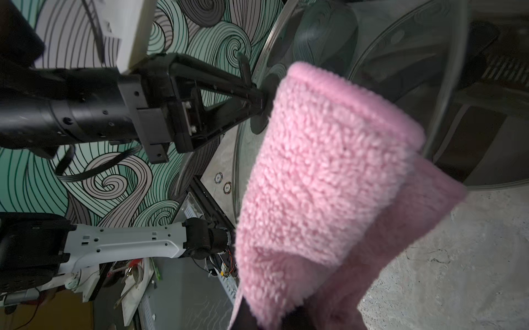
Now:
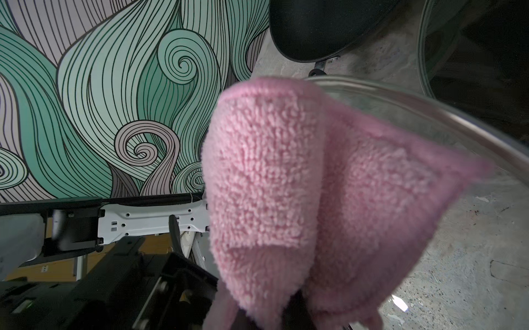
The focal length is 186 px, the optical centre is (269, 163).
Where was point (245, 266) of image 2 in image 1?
moved
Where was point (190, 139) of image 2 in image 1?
[164, 177]
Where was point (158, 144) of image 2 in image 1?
[130, 177]
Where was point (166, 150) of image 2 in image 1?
[136, 184]
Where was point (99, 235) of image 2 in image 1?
[66, 250]
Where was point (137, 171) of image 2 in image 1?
[98, 204]
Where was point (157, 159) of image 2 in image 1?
[124, 193]
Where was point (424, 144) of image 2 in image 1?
moved
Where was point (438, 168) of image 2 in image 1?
moved
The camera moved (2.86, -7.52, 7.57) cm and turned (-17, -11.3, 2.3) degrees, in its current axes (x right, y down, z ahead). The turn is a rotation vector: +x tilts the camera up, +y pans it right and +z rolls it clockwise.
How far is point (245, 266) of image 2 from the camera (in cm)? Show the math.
Same point in image 1: it moved, so can't triangulate
Depth ≈ 6.2 cm
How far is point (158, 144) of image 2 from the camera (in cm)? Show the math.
Same point in image 1: (130, 177)
Lens distortion: small
With the camera's turn undone = (130, 177) rotated by (17, 11.3, -2.3) degrees = (178, 127)
Shift in x = 178 - 158 = 20 px
Pixels from centre = 178 - 269 = -91 px
Depth = (focal length · move right - pixels from centre · move ahead) / shift = (186 · 2.86 - (-91) · 7.57) / 20 = (531.96 - (-688.87)) / 20 = 1220.83 / 20 = 61.0 cm
